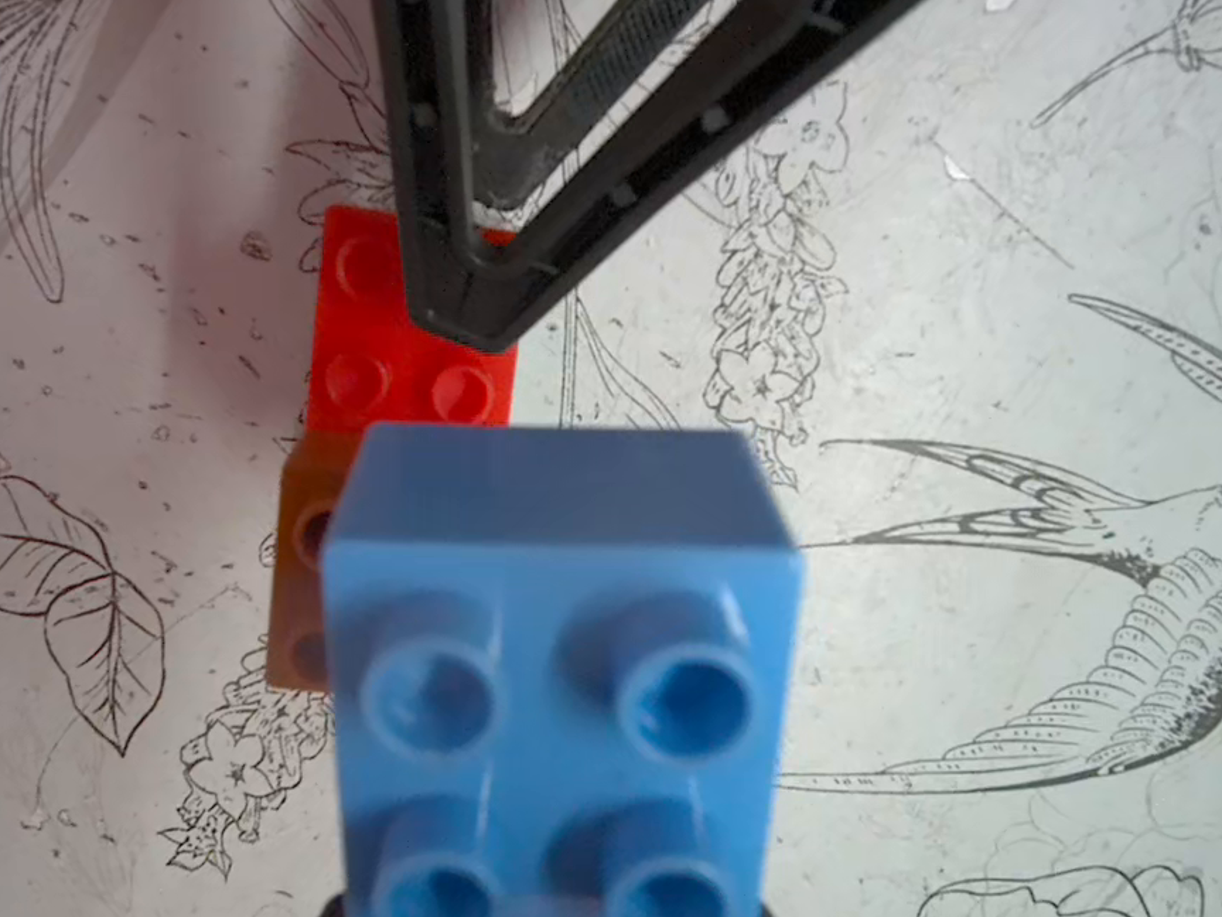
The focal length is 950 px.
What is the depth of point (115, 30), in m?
0.19
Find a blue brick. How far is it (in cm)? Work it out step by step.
Pixel: (562, 696)
Endpoints: (342, 838), (766, 845)
Apparent span = sqrt((766 - 342)**2 + (845 - 838)**2) = 424 px
Real span ~ 3.1 cm
Distance from the camera = focal length * real span / apparent span = 950 * 3.1 / 424 = 6.9 cm
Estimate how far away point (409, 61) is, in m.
0.11
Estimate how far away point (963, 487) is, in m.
0.22
